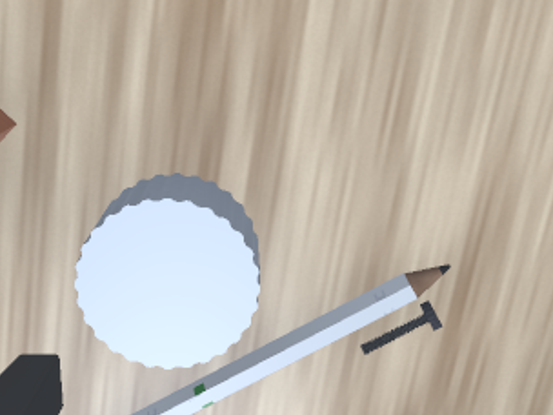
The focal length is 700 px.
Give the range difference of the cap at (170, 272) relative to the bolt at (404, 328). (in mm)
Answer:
-24 mm
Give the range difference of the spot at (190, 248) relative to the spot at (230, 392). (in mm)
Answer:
-26 mm
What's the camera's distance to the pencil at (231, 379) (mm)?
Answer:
175 mm
